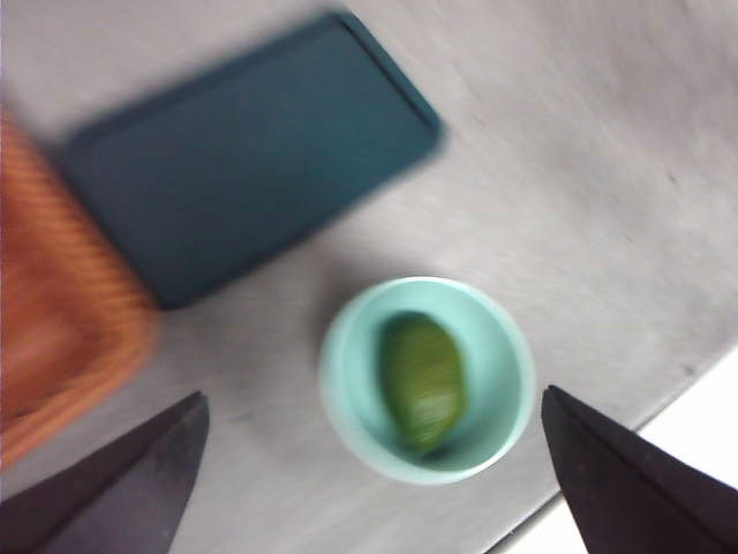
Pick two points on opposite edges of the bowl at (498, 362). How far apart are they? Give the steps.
Physical size ≈ 12.0 cm
Opposite edges: (427, 277), (427, 484)
Size in pixels = 484 − 277 = 207 px
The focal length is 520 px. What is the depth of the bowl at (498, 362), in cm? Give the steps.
Depth = focal length × physical size ÷ size in pixels = 520 × 12.0 ÷ 207 = 30.1 cm
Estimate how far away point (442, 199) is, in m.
0.41
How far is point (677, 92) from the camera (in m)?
0.47
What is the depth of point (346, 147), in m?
0.41
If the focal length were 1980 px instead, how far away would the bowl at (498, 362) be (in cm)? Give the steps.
Depth = focal length × physical size ÷ size in pixels = 1980 × 12.0 ÷ 207 = 114.8 cm
